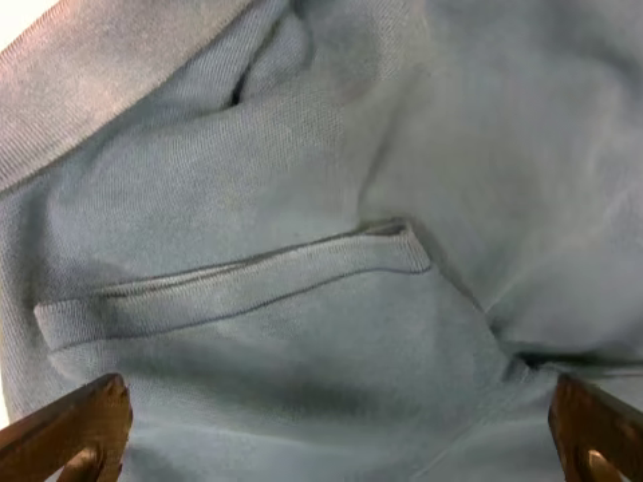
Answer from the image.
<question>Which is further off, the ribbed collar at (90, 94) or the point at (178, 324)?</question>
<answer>Between the ribbed collar at (90, 94) and the point at (178, 324), the one lying at greater depth is the point at (178, 324).</answer>
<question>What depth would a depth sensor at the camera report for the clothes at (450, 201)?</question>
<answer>The distance from the camera to the clothes at (450, 201) is 20.5 cm.</answer>
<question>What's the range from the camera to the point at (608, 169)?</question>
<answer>The camera sees the point at (608, 169) at a depth of 20.9 cm.</answer>
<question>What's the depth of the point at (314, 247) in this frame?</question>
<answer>The point at (314, 247) is at a depth of 19.3 cm.</answer>
